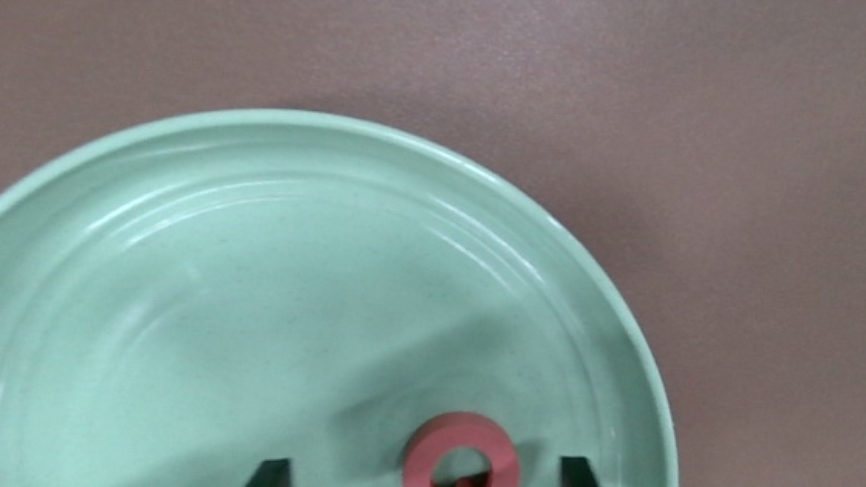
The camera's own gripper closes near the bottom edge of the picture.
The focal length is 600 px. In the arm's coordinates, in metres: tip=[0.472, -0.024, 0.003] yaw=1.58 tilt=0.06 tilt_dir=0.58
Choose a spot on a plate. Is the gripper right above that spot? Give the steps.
Plate: pixel (211, 294)
Going straight down, the gripper lands at: (425, 477)
Error right in the image: about -0.056 m
Error up in the image: about 0.053 m
Image right, in the arm's axes = (cos(yaw), sin(yaw)) = (cos(1.58), sin(1.58)) = (-0.009, 1.000)
Image up, in the arm's axes = (-sin(yaw), cos(yaw)) = (-1.000, -0.009)
Move = error right * image right + error up * image up = -0.056 * (-0.009, 1.000) + 0.053 * (-1.000, -0.009) = (-0.052, -0.056) m
New position = tip + move = (0.472, -0.024) + (-0.052, -0.056) = (0.420, -0.080) m
Length of the move = sqrt((-0.052)^2 + (-0.056)^2) = 0.076 m
Lined up (within 0.02 m)? 0.076 >= 0.02, so no
